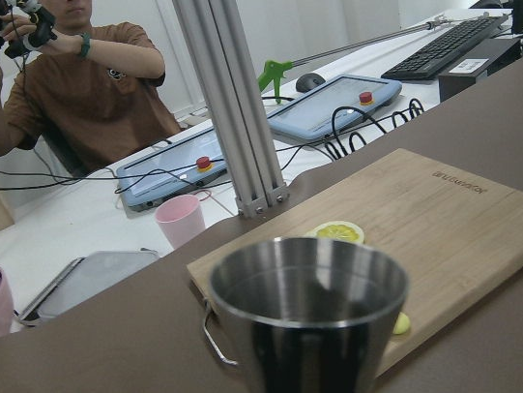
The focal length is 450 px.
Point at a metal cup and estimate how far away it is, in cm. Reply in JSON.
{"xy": [306, 306], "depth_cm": 16.1}
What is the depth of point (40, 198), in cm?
110.5
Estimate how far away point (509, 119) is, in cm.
64.3
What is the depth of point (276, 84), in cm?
123.3
